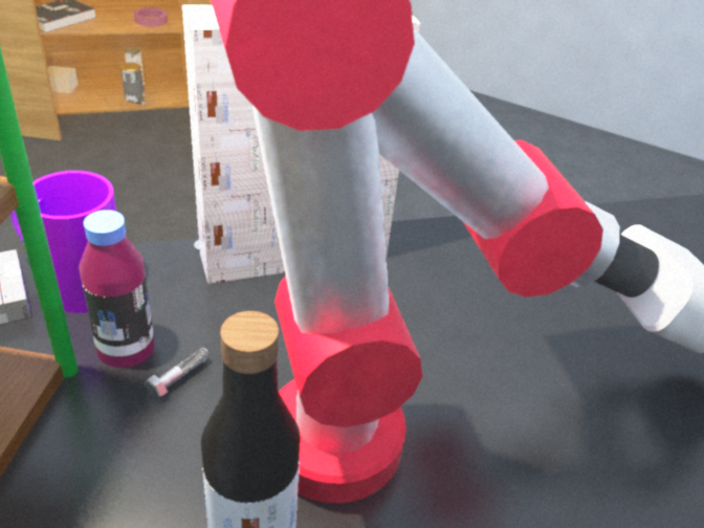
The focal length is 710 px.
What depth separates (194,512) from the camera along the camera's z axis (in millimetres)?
547

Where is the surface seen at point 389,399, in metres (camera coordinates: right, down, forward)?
(0.027, 0.097, 0.504)

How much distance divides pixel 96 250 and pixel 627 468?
48.3 cm

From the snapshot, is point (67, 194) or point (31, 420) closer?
point (31, 420)

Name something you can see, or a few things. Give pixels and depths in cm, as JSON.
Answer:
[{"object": "bottle", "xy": [115, 292], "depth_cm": 59.5}, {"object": "bolt", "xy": [175, 373], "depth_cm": 63.3}]

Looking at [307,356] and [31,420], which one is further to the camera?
[31,420]

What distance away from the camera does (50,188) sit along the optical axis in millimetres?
683

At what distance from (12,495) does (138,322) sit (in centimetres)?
16.4

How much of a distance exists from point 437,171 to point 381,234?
0.052m

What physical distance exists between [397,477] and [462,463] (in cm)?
5.9

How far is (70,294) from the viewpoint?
685mm

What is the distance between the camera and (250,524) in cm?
44.4

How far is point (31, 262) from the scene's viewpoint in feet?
1.822

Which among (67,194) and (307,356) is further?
(67,194)

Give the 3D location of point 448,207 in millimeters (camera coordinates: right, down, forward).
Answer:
(68, -39, 492)

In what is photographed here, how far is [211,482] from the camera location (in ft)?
1.415

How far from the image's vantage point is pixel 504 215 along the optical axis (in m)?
0.495

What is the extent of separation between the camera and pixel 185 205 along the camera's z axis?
2.050 metres
